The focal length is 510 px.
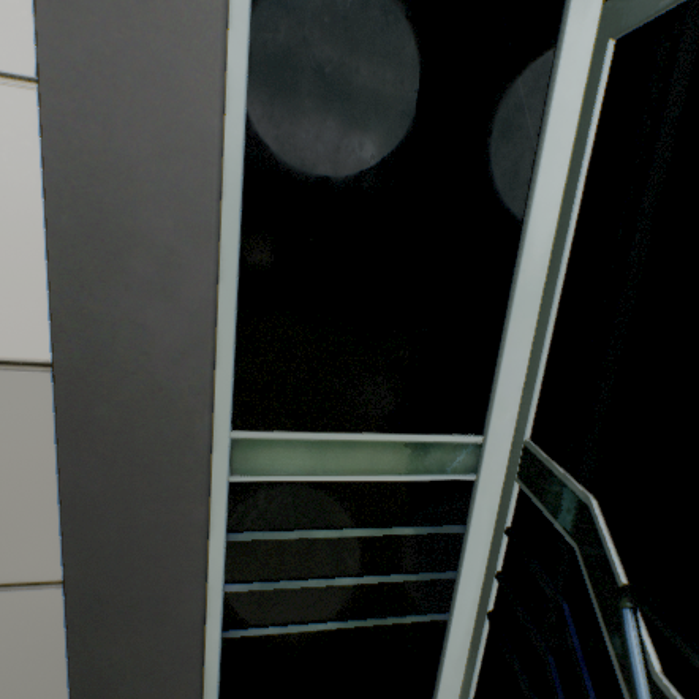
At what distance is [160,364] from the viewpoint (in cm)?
103

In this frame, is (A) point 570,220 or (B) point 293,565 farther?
(B) point 293,565

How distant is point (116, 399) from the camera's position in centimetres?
103

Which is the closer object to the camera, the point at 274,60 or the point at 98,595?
the point at 274,60

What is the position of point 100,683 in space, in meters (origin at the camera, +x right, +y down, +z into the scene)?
(-0.58, 0.79, 1.18)

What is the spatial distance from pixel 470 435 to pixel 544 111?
764mm

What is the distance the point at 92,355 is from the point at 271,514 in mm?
544

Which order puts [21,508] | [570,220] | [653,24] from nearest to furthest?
[653,24]
[21,508]
[570,220]

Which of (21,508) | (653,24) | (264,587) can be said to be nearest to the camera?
(653,24)

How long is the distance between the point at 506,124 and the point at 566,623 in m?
1.08

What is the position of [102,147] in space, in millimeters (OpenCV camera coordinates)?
(-431, -350, 929)

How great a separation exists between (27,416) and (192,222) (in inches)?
20.1

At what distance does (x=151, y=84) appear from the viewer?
922mm

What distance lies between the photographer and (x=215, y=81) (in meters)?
0.94

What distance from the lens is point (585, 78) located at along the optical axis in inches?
43.1

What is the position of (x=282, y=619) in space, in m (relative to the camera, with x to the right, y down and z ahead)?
(-0.17, 0.71, 1.30)

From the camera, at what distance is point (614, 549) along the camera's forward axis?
92 centimetres

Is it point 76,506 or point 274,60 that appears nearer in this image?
point 274,60

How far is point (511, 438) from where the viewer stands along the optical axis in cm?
128

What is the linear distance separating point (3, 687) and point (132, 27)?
1.41 meters

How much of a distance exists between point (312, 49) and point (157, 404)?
76 centimetres

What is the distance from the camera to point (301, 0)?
0.99 m

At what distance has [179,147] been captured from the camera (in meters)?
0.95
